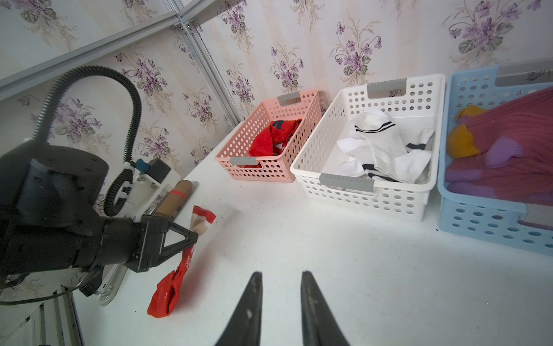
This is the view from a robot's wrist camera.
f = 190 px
Depth-wise, along the approach, the blue basket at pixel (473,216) lies in front of the fingers by 12 cm.
Lining my fingers up with the blue basket takes a sideways move of 22 cm right.
